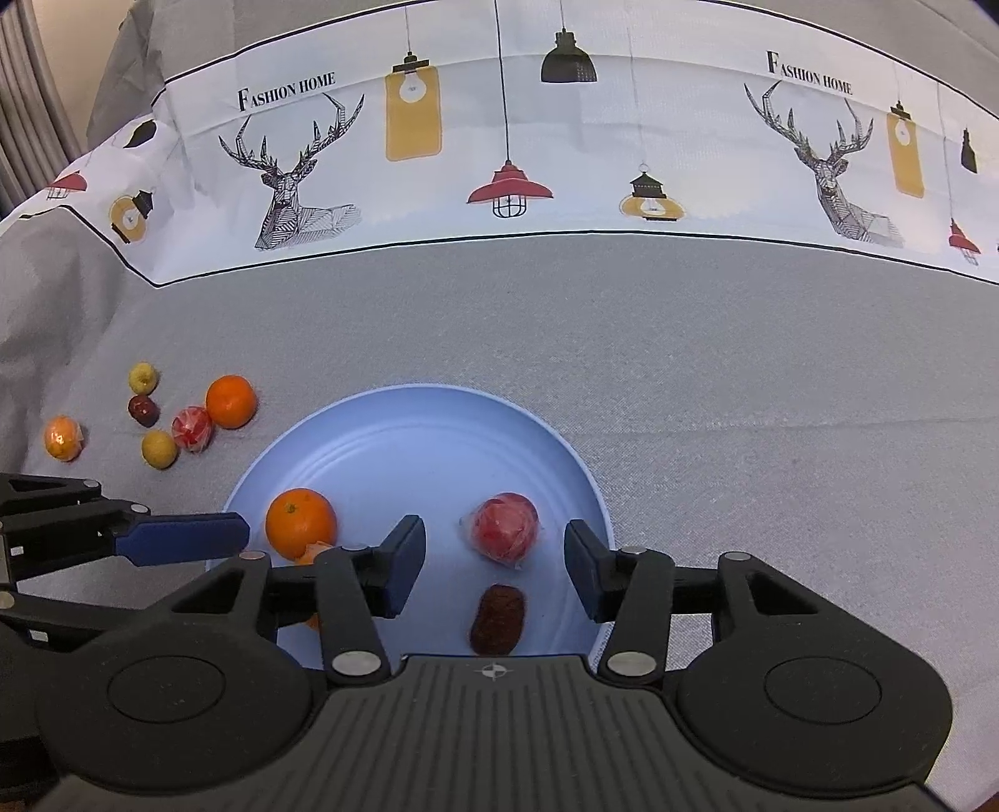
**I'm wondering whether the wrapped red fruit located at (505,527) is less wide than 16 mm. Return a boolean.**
false

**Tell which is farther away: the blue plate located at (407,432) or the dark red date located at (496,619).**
the blue plate

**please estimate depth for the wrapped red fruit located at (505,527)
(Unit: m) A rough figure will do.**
The wrapped red fruit located at (505,527) sits about 0.20 m away.

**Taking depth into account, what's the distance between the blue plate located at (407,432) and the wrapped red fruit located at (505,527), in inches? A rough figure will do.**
Looks like 4 in.

